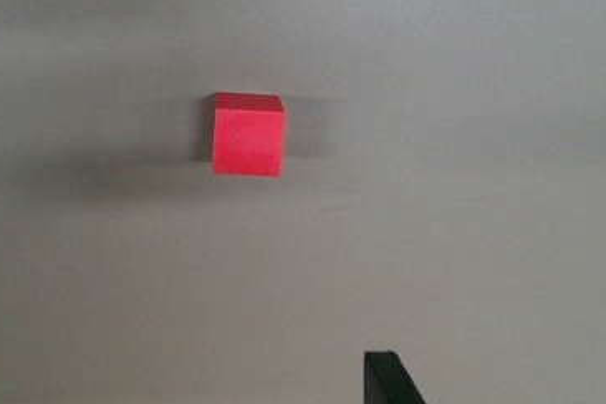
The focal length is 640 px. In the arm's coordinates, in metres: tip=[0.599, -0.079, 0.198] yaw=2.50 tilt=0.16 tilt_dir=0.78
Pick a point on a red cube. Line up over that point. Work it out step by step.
Red cube: pixel (250, 120)
Spot straight below the gripper: (204, 139)
Error right in the image ≈ 0.025 m
Error up in the image ≈ 0.019 m
Image right, in the arm's axes = (cos(yaw), sin(yaw)) = (cos(2.50), sin(2.50)) = (-0.801, 0.598)
Image up, in the arm's axes = (-sin(yaw), cos(yaw)) = (-0.598, -0.801)
Move = error right × image right + error up × image up = 0.025 × (-0.801, 0.598) + 0.019 × (-0.598, -0.801) = (-0.031, 0.000) m
Target = tip + move = (0.599, -0.079) + (-0.031, 0.000) = (0.568, -0.079) m
Distance to move = √((-0.031)² + 0.000²) = 0.031 m
Lined up before the move (within 0.02 m)? 0.031 ≥ 0.02, so no
